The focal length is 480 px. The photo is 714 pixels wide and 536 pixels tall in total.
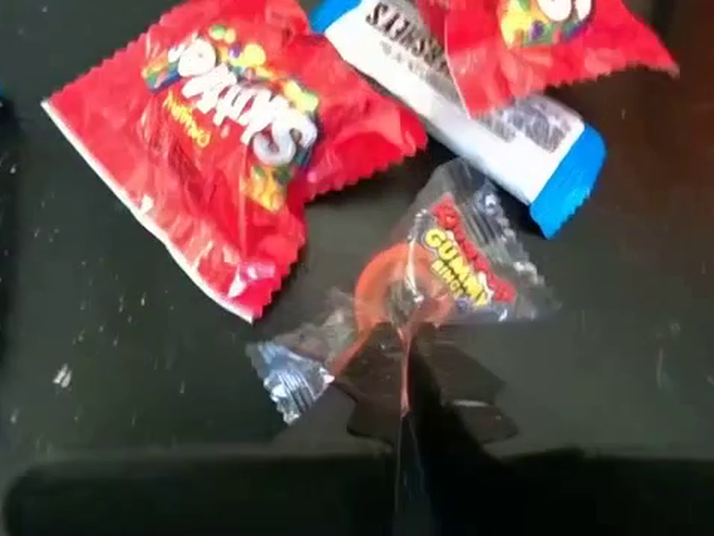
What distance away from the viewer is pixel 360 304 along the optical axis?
116 millimetres

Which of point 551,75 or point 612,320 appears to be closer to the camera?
point 551,75

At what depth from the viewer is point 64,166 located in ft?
0.403

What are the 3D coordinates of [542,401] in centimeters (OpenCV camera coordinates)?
(4.5, 3.2, 11.8)

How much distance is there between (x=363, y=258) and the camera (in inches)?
4.84

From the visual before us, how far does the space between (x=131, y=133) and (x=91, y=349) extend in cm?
5.4

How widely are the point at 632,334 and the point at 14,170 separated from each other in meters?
0.163

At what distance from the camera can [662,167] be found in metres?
0.136

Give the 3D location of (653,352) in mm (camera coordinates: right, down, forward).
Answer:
(76, 21, 123)

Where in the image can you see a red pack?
[232, 142]

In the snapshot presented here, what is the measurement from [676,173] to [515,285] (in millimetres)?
61

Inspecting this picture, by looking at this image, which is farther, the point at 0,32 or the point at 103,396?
the point at 0,32

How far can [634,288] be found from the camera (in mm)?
127

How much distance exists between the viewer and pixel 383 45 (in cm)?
12.7

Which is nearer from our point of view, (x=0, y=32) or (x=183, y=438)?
(x=183, y=438)

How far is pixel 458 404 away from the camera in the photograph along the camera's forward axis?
0.228 ft

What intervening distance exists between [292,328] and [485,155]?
6.4 cm

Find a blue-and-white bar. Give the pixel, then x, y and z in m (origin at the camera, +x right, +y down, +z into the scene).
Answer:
[513,146], at (0.039, -0.031, 0.121)

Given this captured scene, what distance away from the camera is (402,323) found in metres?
0.103

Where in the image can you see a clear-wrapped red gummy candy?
[441,276]
